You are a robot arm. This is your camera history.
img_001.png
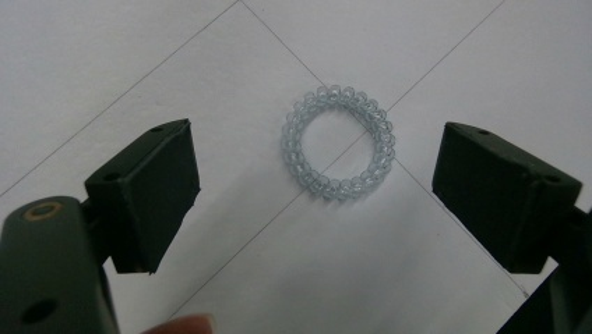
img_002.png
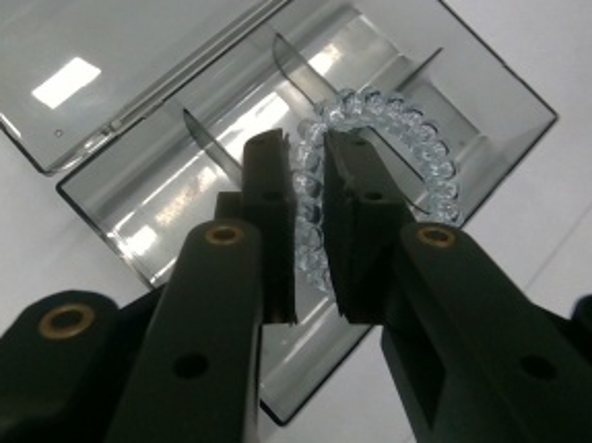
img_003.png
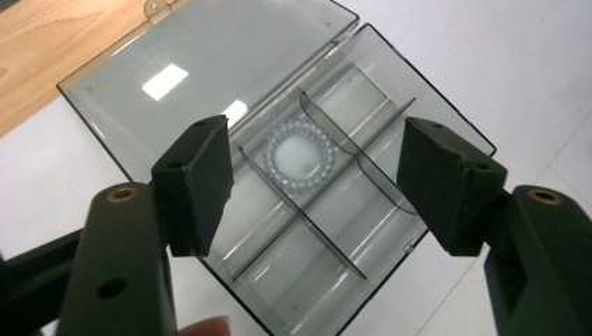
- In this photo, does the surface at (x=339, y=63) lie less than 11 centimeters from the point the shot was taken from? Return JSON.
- {"result": false}
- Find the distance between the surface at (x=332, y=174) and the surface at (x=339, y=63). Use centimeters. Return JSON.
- {"result_cm": 9.0}
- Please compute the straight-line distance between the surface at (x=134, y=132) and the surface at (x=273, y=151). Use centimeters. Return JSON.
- {"result_cm": 10.0}
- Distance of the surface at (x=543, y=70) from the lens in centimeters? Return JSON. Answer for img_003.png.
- {"result_cm": 27.2}
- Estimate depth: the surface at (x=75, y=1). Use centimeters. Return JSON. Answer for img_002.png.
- {"result_cm": 21.8}
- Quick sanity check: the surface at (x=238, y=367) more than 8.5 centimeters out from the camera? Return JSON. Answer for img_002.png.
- {"result": false}
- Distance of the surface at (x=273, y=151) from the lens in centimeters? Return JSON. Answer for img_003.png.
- {"result_cm": 22.4}
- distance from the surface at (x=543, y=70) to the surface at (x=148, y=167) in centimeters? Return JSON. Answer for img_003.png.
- {"result_cm": 34.4}
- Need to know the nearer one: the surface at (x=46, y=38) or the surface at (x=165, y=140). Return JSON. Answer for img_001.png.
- {"result": "surface at (x=165, y=140)"}
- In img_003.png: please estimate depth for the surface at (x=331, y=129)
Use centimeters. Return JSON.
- {"result_cm": 22.9}
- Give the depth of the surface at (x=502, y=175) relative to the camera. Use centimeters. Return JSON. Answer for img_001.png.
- {"result_cm": 7.5}
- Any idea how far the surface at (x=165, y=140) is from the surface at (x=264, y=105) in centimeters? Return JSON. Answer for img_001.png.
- {"result_cm": 7.1}
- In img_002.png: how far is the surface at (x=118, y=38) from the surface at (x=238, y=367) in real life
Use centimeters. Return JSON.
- {"result_cm": 21.5}
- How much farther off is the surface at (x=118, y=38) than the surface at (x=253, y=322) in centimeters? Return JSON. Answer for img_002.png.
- {"result_cm": 15.8}
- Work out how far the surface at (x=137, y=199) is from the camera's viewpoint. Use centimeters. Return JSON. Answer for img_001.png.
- {"result_cm": 6.9}
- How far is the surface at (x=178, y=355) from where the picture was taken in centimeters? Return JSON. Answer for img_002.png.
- {"result_cm": 5.5}
